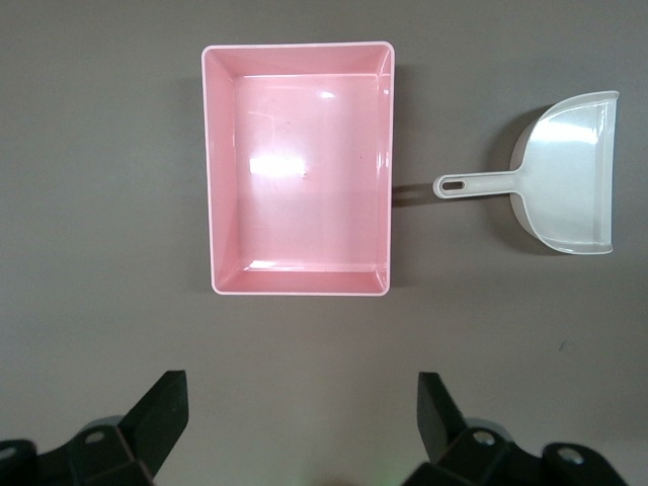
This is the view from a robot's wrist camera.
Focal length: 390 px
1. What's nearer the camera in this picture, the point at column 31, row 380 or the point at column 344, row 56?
The point at column 344, row 56.
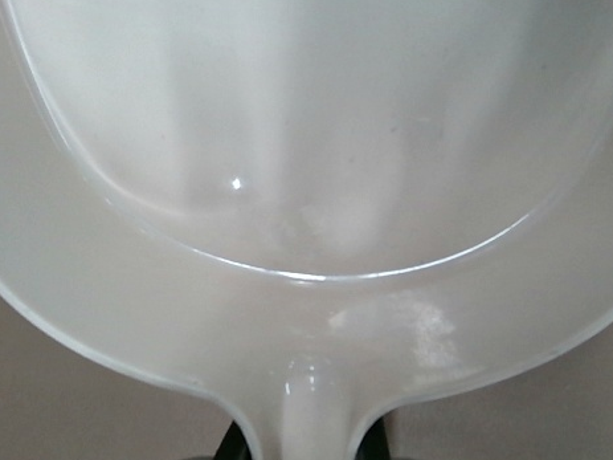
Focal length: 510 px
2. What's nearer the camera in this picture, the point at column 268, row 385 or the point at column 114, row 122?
The point at column 268, row 385.
